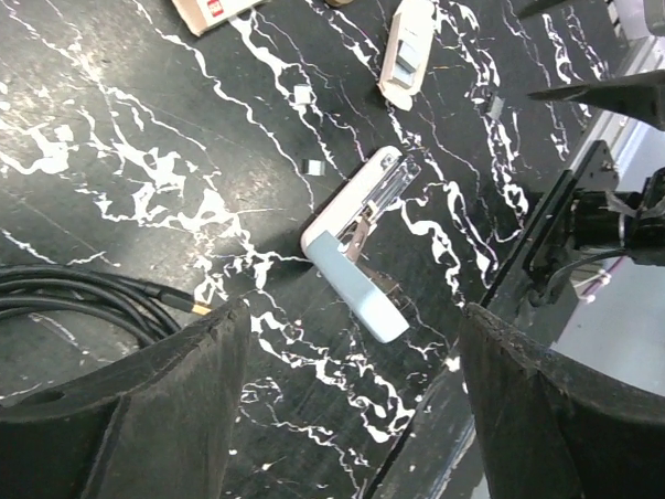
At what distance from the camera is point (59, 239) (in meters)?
0.244

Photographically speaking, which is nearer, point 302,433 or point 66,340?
point 66,340

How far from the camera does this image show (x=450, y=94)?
39.2 centimetres

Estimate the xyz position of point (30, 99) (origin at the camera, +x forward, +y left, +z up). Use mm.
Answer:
(233, 143, 71)

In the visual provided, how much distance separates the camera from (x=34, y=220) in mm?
238

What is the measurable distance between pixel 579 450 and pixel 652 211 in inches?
16.96

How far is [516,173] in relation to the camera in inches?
17.79

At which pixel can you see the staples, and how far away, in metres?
(407, 54), 0.345 metres

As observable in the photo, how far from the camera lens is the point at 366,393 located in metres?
0.366

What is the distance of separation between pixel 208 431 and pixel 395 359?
285 mm

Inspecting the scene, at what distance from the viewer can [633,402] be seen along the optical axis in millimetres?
68

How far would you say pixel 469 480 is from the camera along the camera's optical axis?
17.54 inches

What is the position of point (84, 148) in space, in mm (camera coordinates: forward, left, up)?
(247, 125, 51)

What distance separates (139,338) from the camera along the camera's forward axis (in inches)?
10.23

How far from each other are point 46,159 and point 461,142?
30.3cm

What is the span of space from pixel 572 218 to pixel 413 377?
25.1 centimetres

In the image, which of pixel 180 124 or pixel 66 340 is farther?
pixel 180 124

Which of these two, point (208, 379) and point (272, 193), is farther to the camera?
point (272, 193)
